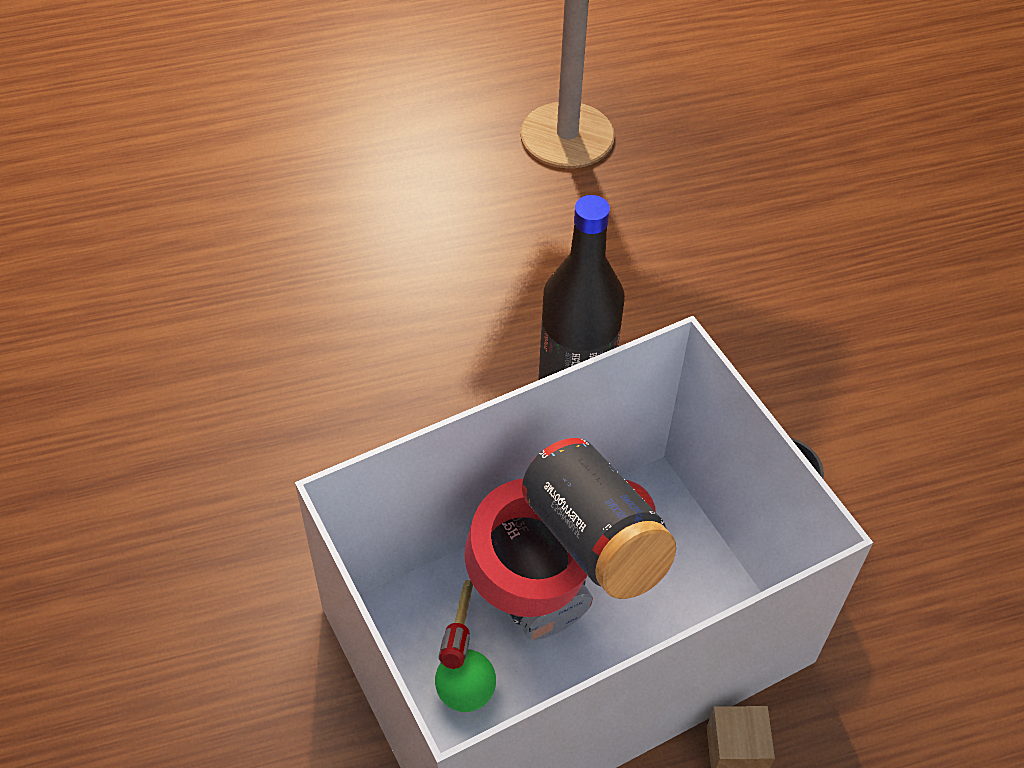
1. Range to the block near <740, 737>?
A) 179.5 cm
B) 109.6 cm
B)
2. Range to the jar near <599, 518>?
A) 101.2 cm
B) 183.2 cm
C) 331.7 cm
A)
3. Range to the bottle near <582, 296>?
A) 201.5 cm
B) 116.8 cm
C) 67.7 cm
B)
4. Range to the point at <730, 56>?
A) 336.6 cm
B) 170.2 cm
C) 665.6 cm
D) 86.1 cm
B)
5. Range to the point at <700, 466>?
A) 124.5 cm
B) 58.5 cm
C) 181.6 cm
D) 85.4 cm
A)
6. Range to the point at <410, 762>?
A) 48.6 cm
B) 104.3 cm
B)
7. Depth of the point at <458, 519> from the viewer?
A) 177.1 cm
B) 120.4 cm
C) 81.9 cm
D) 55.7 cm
B)
